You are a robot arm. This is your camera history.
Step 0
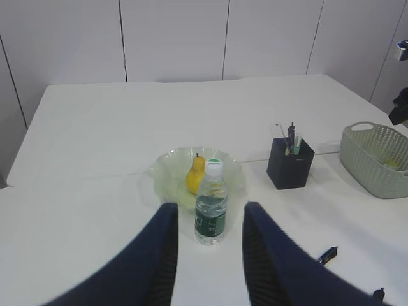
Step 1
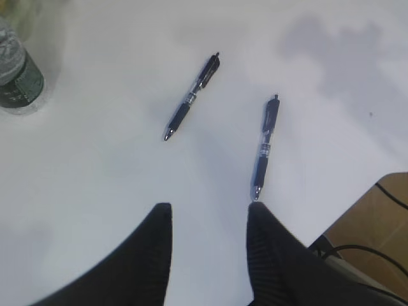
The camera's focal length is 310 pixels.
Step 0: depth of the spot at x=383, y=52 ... 142.8 cm
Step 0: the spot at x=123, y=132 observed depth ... 94.9 cm
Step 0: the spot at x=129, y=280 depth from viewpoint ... 7.0 cm
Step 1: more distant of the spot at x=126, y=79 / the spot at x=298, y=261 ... the spot at x=126, y=79
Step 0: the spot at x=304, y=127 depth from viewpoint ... 102.7 cm
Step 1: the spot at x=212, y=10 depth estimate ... 46.1 cm
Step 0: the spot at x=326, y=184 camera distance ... 78.4 cm
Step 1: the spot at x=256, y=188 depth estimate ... 37.9 cm
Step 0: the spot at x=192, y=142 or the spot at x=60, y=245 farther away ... the spot at x=192, y=142
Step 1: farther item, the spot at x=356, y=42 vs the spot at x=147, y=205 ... the spot at x=356, y=42
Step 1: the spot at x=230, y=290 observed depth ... 34.8 cm
